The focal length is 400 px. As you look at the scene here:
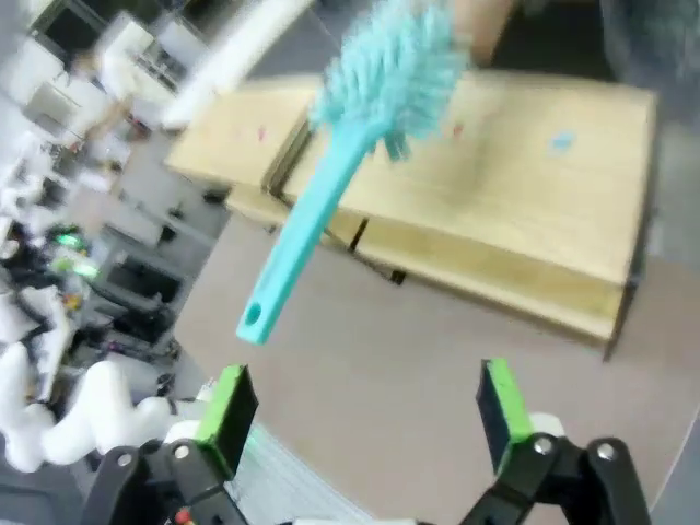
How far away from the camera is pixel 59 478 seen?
261.2 centimetres

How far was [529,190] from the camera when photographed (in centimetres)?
30.8

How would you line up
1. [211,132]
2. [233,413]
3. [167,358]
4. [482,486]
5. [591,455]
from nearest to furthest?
[591,455] < [233,413] < [482,486] < [211,132] < [167,358]

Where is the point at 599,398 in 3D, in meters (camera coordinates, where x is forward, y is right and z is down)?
(0.480, 0.370, 0.190)

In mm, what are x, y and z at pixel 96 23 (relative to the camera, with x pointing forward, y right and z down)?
(3846, -3487, -3406)

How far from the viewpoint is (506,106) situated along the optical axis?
35.1 cm

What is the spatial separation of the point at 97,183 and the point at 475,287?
93.90 inches

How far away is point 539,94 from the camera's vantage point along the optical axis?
335mm

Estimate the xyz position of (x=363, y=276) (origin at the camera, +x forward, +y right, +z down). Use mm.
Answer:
(794, 28, 11)

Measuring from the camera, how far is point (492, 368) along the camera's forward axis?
0.123 meters

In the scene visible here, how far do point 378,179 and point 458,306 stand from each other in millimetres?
342

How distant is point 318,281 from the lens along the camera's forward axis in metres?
0.853

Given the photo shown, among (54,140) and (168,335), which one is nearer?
(168,335)

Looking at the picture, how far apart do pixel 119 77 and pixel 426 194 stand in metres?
2.343

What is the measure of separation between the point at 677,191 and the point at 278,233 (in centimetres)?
145.8

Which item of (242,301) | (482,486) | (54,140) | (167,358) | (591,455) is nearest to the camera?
(591,455)

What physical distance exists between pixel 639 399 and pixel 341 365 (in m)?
0.532

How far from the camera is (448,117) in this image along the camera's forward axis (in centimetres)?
38.4

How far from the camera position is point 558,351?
1.779 ft

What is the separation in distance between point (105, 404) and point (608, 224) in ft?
3.218

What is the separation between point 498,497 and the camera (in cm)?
7.4

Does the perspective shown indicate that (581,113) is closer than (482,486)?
Yes

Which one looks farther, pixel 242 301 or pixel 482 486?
pixel 242 301
